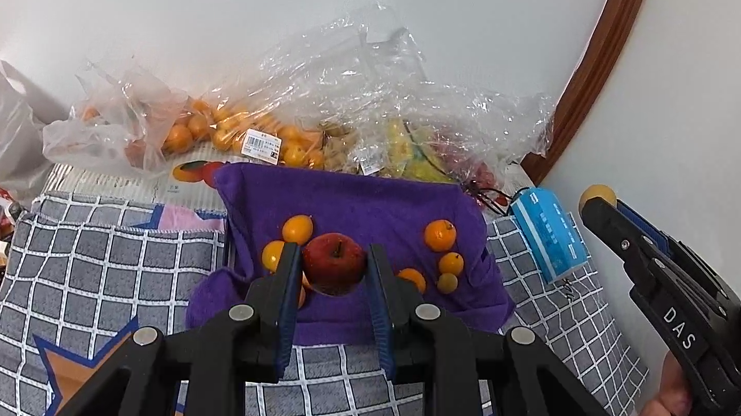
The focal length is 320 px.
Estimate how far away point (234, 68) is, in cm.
44.9
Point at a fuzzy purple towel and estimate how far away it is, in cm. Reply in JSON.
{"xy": [364, 211], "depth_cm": 42.3}
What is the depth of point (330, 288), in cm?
11.0
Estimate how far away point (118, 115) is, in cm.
26.7
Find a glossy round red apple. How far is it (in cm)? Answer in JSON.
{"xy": [334, 263], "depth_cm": 10.8}
